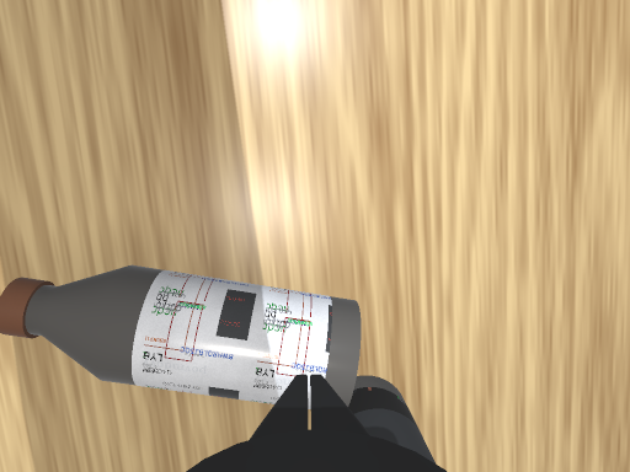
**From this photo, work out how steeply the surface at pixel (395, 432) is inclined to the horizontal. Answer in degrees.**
roughly 90 deg

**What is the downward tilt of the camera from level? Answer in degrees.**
roughly 81 deg

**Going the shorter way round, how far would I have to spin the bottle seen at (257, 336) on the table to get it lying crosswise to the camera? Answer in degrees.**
roughly 10 deg

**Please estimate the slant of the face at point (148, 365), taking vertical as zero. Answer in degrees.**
roughly 75 deg

